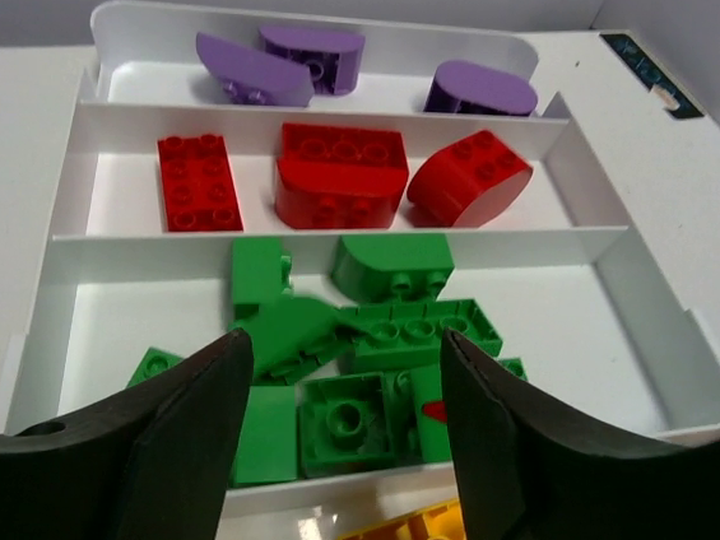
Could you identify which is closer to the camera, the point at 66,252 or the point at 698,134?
the point at 66,252

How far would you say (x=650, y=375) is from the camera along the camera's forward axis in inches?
9.26

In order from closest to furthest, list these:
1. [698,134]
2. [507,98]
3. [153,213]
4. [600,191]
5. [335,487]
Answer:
[335,487] < [153,213] < [600,191] < [507,98] < [698,134]

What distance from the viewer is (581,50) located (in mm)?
412

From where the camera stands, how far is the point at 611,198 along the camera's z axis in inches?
10.28

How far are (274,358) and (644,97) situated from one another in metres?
0.369

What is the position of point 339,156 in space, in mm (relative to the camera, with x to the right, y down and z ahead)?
(-10, -57, 254)

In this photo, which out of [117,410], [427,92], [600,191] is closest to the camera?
[117,410]

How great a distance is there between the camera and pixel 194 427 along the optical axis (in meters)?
0.102

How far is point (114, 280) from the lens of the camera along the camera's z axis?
0.710 ft

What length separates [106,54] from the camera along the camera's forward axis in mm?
284

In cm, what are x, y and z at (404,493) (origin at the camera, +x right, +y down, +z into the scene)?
(1.7, 8.5, 18.7)

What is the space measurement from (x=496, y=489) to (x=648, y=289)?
0.622 ft

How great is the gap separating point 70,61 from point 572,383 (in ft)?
1.081

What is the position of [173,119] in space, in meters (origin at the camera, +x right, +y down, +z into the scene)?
(-0.091, -0.074, 0.248)

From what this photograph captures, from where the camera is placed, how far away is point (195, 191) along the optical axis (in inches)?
9.07

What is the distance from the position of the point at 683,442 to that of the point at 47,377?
0.242 metres

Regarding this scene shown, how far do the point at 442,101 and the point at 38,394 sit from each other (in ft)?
0.809

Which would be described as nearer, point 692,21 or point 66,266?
point 66,266

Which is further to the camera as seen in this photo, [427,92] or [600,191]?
[427,92]

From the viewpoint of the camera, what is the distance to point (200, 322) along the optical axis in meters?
0.214

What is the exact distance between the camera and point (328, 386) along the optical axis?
185 mm

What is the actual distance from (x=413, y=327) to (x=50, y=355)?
0.141 metres
